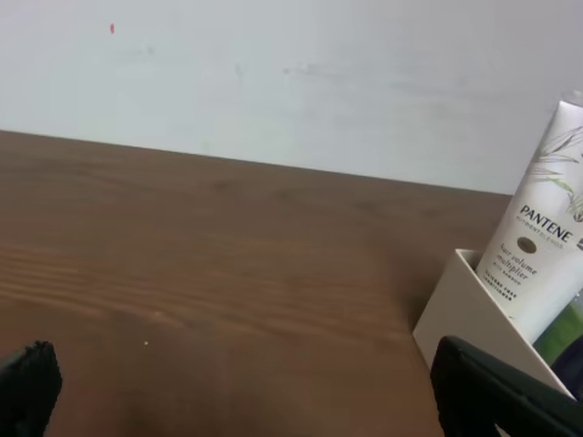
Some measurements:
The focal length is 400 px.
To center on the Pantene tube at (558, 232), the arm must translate right.
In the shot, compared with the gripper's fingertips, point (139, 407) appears lower.
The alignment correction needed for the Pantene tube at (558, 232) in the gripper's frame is 18.2 cm right and 3.1 cm down.
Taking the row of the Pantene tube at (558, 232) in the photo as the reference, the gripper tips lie below it.
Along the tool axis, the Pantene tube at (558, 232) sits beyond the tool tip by 12.4 cm.
